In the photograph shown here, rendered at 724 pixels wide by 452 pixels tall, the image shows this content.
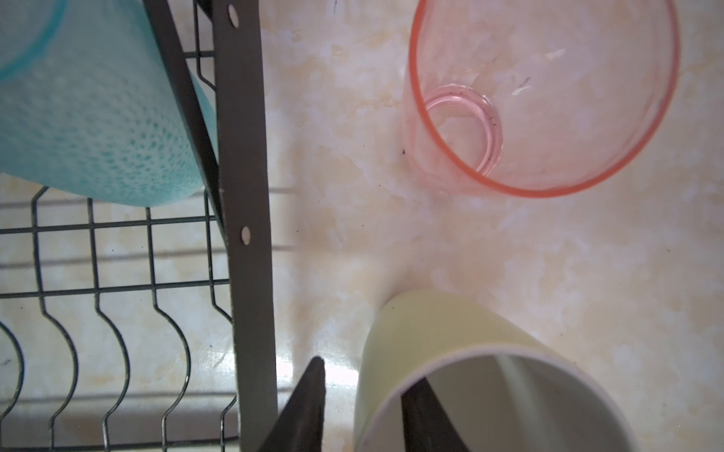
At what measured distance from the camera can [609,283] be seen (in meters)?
0.17

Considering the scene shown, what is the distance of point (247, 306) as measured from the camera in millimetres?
116

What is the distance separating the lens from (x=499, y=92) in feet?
0.55

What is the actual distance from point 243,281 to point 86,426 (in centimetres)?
18.7

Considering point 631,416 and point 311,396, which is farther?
point 631,416

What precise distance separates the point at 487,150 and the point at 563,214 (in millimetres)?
65

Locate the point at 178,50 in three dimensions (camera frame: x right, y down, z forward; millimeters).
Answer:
(-63, -58, 88)

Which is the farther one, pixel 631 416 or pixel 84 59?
pixel 631 416

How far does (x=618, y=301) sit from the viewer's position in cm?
16.9

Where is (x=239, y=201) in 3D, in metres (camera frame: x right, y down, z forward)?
(-0.055, -0.011, 0.115)

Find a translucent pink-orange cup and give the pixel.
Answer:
(543, 98)

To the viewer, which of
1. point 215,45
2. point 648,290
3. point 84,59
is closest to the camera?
point 84,59

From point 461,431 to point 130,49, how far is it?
18.5cm

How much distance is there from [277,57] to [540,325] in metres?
0.24

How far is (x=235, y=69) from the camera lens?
115 mm

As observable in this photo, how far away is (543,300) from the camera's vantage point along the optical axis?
0.559 feet

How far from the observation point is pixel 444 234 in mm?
171

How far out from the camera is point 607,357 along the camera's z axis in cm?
17.0
